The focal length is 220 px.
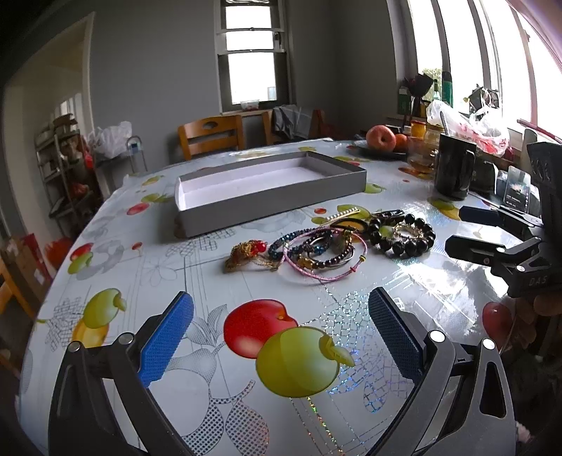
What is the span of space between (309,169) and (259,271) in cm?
32.5

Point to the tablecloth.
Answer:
[418,274]

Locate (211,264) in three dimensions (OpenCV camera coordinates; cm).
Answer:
(-7.2, 3.3, 21.2)

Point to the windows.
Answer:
(467, 63)

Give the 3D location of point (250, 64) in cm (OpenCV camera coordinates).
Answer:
(-22.8, -122.4, 121.4)

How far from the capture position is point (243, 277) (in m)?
0.193

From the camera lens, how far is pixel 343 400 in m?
0.094

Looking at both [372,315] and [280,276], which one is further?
[280,276]

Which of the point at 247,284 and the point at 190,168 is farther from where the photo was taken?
the point at 190,168

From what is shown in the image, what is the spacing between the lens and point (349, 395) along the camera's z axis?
96mm

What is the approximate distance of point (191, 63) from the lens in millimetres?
1005

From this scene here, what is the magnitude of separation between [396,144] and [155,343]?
68.5 centimetres

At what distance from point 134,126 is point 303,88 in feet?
3.944

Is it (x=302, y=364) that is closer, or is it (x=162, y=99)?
(x=302, y=364)

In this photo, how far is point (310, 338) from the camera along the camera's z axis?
0.446 feet

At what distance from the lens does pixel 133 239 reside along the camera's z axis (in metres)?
0.263

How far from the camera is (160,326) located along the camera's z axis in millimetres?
74

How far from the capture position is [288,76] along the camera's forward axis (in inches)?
51.97

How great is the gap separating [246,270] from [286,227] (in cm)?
8.7
